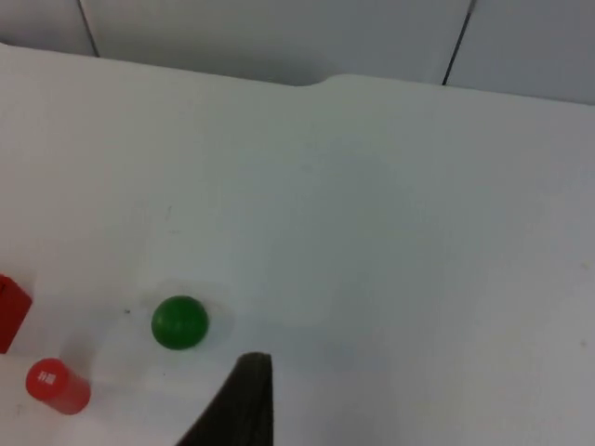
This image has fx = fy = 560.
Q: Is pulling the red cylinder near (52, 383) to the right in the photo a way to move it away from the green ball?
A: no
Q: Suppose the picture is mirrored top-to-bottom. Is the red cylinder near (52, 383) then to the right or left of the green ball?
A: left
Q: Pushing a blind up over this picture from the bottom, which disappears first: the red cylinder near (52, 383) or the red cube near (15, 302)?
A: the red cylinder
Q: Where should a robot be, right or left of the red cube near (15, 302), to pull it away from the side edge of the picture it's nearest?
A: right
